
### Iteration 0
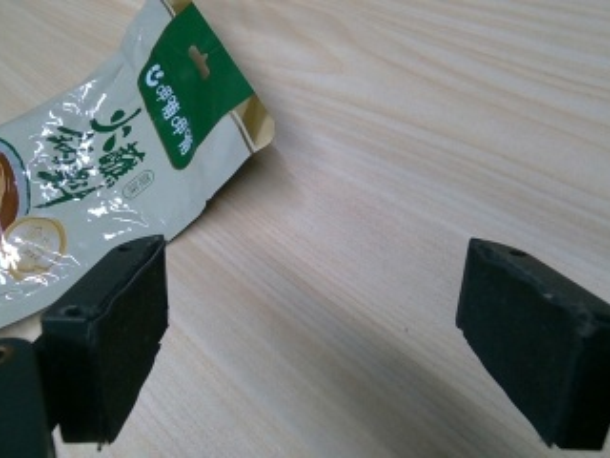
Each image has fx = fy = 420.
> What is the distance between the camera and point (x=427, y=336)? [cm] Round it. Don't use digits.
Thirteen centimetres.

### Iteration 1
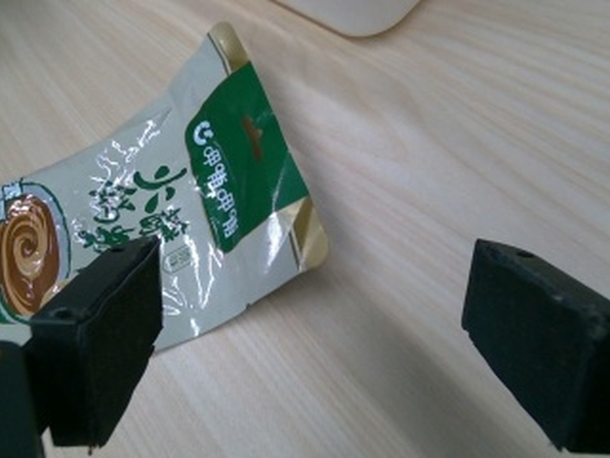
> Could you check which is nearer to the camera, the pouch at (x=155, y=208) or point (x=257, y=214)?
Point (x=257, y=214).
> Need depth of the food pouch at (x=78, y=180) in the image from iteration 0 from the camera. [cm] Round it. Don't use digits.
Nineteen centimetres.
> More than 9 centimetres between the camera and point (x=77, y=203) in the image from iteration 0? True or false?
True.

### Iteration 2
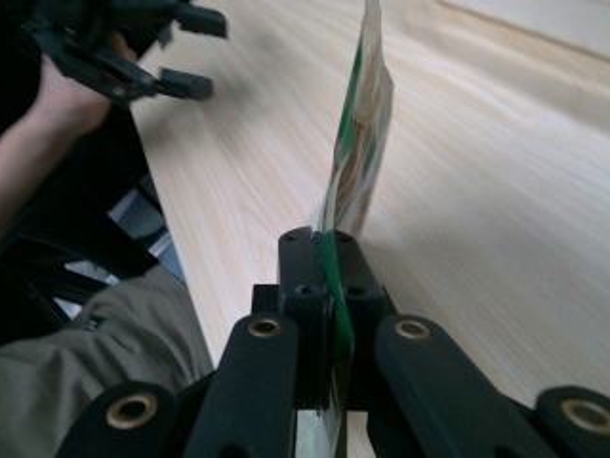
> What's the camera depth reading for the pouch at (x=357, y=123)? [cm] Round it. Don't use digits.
Eleven centimetres.

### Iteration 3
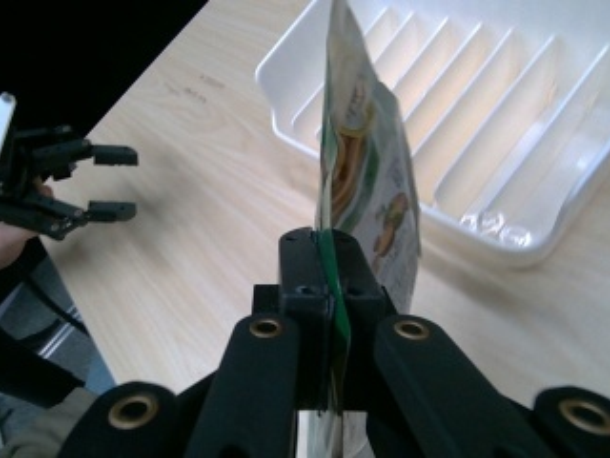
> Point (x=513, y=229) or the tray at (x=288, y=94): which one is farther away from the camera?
The tray at (x=288, y=94).
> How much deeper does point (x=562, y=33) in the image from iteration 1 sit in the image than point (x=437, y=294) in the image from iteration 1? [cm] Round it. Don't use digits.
Three centimetres.
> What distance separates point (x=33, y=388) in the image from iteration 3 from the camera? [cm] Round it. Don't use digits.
Fifty-three centimetres.

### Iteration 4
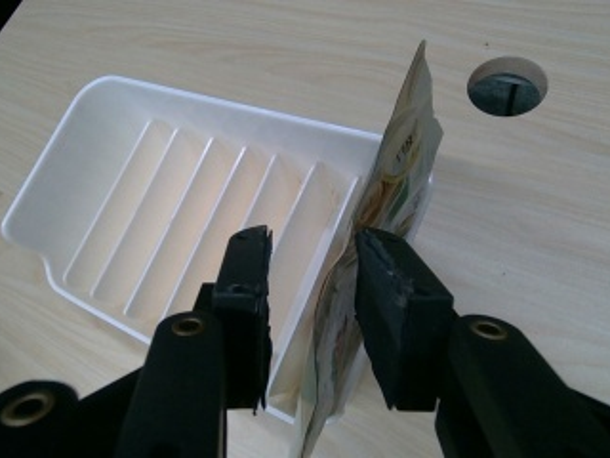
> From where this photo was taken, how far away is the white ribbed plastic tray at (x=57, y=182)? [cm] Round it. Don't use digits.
Twenty-six centimetres.
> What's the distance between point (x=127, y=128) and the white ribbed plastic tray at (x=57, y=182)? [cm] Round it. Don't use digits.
Six centimetres.
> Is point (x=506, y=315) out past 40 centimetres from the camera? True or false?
False.

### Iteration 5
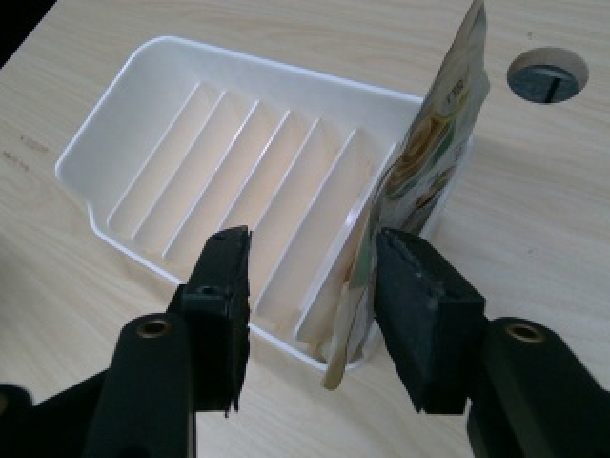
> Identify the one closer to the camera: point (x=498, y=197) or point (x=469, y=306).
Point (x=469, y=306).
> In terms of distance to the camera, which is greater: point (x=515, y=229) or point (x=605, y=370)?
Point (x=515, y=229).
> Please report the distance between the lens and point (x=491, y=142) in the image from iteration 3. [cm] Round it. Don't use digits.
Twenty-seven centimetres.
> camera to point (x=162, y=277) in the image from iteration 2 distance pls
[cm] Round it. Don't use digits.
Forty-six centimetres.
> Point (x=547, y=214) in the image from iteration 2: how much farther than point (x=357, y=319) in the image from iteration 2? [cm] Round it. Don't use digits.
Twelve centimetres.
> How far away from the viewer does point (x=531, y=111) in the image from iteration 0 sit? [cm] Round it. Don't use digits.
Sixteen centimetres.
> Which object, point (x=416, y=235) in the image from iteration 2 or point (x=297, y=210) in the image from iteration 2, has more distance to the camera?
Point (x=297, y=210) in the image from iteration 2.
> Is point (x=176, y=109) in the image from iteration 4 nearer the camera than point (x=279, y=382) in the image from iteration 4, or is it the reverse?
Point (x=279, y=382) in the image from iteration 4.
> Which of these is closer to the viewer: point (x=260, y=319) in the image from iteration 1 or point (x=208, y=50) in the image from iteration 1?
Point (x=260, y=319) in the image from iteration 1.
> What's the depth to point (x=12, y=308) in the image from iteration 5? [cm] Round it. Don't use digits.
Thirty-four centimetres.
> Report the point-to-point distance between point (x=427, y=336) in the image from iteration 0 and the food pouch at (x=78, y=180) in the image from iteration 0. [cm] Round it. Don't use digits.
Sixteen centimetres.
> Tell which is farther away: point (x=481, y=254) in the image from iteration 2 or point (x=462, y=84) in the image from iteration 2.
Point (x=462, y=84) in the image from iteration 2.
